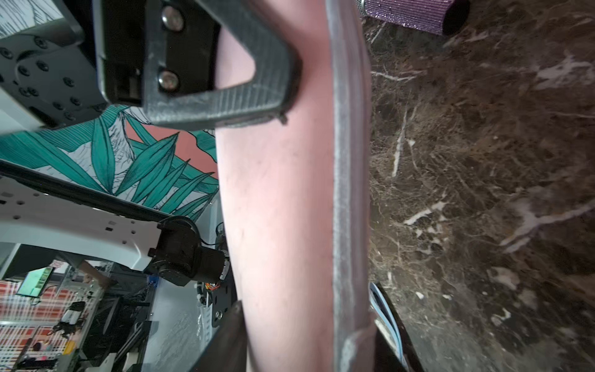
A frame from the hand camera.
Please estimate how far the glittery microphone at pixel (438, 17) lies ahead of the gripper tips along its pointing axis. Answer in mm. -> 237 millimetres in the pointing direction.
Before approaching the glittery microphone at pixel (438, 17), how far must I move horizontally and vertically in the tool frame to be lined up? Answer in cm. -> You'd move 16.4 centimetres right and 14.8 centimetres up.
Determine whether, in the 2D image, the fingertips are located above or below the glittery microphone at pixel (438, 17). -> The fingertips appear below the glittery microphone at pixel (438, 17) in the 2D image.
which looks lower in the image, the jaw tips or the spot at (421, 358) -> In the image, the spot at (421, 358) appears lower than the jaw tips.
